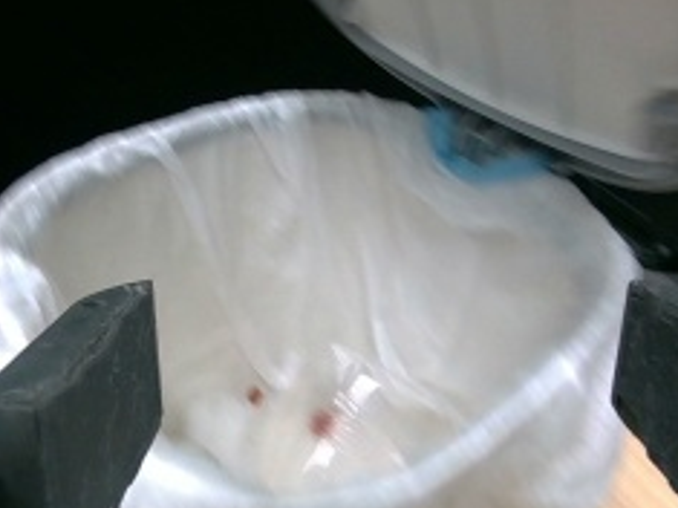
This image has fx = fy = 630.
**Length of the straight line joining the bag seen at (298, 304) and the point at (347, 79)?
1. 50cm
2. 95cm
3. 336cm
4. 178cm**
2.

**Please verify whether the lens is less than 50cm from the lid seen at (558, 27).
1. Yes
2. No**
1.

**What's the camera's distance to the bag seen at (298, 304)?
1. 36cm
2. 55cm**
1.

**Camera-wise, the point at (529, 428) or the point at (73, 183), which is closer?
1. the point at (73, 183)
2. the point at (529, 428)**
2.

**closer one? the point at (347, 79) / the point at (422, 307)
1. the point at (422, 307)
2. the point at (347, 79)**
1.

**Find the distance between the point at (148, 238) and the camera.
1. 40cm
2. 28cm**
2.

